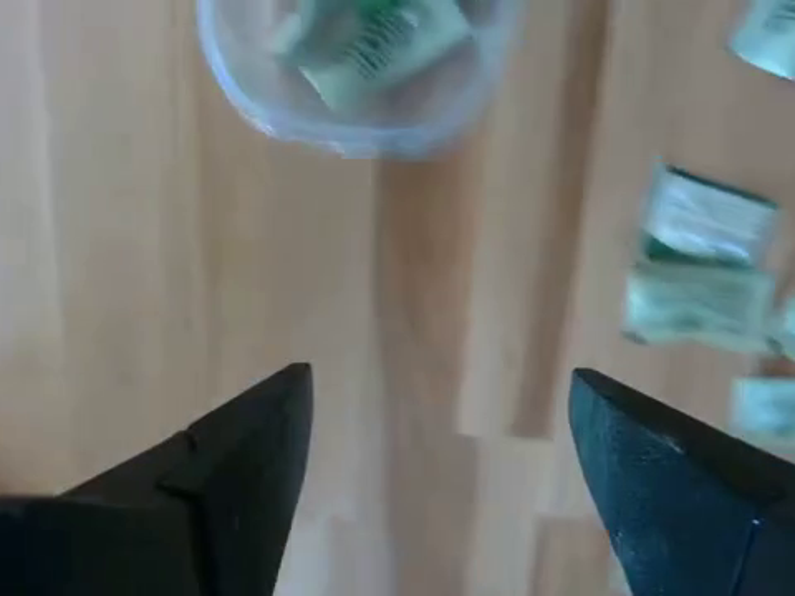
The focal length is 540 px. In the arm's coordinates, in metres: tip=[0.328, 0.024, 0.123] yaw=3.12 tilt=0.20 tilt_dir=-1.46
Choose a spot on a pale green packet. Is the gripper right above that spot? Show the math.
Pale green packet: pixel (792, 413)
Where the gripper would land: (433, 303)
Offset right in the picture: about 0.165 m
Offset up in the picture: about -0.051 m
Picture right, in the arm's axes = (cos(yaw), sin(yaw)) = (cos(3.12), sin(3.12)) = (-1.000, 0.022)
Picture up, in the arm's axes = (-sin(yaw), cos(yaw)) = (-0.022, -1.000)
Move = offset right * picture right + offset up * picture up = 0.165 * (-1.000, 0.022) + (-0.051) * (-0.022, -1.000) = (-0.164, 0.055) m
Goal = tip + move = (0.328, 0.024) + (-0.164, 0.055) = (0.164, 0.079) m
Distance to move = sqrt((-0.164)^2 + 0.055^2) = 0.173 m
Lined up (within 0.02 m)? 0.173 >= 0.02, so no
